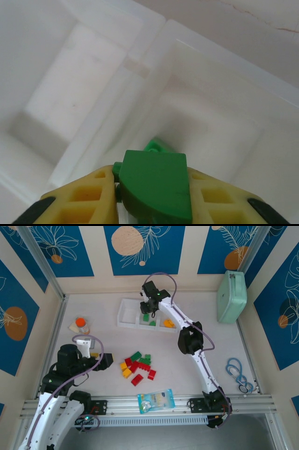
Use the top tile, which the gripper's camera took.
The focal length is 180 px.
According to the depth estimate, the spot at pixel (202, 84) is 15.8cm from the camera.
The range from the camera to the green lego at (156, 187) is 6.9cm.
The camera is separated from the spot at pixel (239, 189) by 7.0cm.
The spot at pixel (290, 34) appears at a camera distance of 17.3cm.
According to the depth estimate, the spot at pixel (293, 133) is 15.2cm from the camera.
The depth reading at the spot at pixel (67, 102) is 19.5cm.
